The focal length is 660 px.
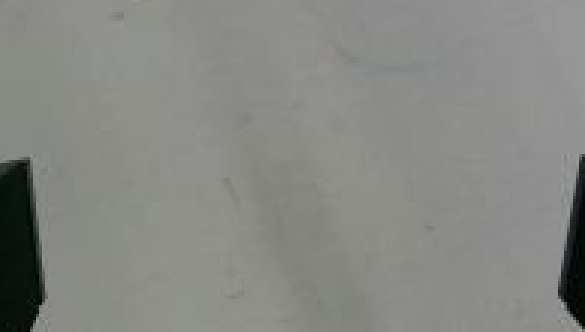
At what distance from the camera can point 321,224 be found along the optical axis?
26.3cm

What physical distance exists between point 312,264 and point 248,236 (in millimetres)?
27

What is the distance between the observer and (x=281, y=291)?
0.257 m

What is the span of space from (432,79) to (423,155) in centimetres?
3.2

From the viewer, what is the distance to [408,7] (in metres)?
0.280

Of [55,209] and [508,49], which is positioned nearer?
[55,209]

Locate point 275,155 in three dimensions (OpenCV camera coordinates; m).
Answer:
(-0.007, -0.004, 0.266)

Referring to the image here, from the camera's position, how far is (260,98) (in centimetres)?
27.0

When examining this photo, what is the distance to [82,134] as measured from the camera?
264 mm

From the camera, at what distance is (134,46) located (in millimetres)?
271

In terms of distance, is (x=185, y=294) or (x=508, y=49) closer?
(x=185, y=294)

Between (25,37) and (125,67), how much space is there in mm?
46

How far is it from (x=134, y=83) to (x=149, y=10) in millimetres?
33

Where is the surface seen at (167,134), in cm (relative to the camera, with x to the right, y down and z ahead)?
(-5.2, -1.3, 26.6)

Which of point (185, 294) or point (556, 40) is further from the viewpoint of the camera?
point (556, 40)

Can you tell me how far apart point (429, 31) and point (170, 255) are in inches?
5.54

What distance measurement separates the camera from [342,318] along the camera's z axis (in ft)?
0.842

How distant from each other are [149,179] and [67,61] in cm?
6.2

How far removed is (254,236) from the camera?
0.854ft

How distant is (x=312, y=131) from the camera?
269 mm

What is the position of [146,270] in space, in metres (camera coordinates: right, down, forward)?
(-0.058, 0.041, 0.256)
